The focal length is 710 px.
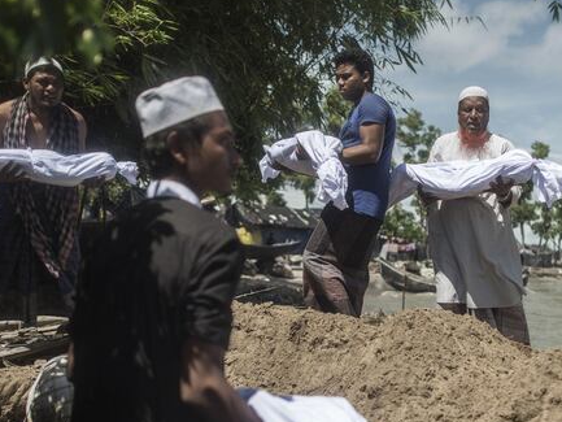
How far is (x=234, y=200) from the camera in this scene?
2434 centimetres

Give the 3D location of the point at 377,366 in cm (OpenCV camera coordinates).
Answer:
(51, 84, 373)

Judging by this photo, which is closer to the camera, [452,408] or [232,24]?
[452,408]

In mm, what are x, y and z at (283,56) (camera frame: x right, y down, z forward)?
(47, -1837, 8698)

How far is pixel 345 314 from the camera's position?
4550 mm

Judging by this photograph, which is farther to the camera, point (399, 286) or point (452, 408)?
point (399, 286)

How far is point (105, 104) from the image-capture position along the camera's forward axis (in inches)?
332

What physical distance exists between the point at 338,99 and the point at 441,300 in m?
7.43

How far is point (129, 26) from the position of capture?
6726 millimetres

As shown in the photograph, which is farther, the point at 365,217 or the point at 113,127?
the point at 113,127

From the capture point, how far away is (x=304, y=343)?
14.1ft

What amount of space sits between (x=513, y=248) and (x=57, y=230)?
317cm

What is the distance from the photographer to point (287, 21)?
27.7 ft

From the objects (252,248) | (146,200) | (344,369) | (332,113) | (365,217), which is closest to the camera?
(146,200)

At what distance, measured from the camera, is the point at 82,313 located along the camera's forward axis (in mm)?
1904

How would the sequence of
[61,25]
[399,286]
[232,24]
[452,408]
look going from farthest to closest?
[399,286] → [232,24] → [452,408] → [61,25]

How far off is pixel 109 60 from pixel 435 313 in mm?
4323

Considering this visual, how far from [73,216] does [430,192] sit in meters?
2.48

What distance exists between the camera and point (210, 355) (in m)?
1.65

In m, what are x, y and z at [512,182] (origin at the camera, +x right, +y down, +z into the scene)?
(1.62, -0.21, 4.86)

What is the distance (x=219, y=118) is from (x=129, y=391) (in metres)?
0.73

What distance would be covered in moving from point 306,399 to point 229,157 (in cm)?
68

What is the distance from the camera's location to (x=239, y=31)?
8269 mm
